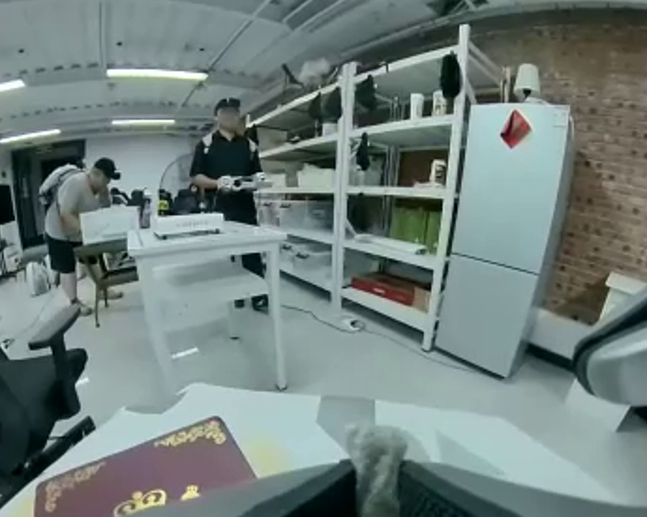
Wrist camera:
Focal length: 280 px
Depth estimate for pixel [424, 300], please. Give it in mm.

approx. 1935 millimetres

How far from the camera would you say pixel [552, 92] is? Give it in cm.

approx. 146.0 centimetres

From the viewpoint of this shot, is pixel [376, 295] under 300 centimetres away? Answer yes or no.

yes

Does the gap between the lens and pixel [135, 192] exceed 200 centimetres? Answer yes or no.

yes

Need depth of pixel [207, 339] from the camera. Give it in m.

approx. 1.898 metres

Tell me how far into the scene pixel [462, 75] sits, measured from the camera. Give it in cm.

approx. 135.3 centimetres

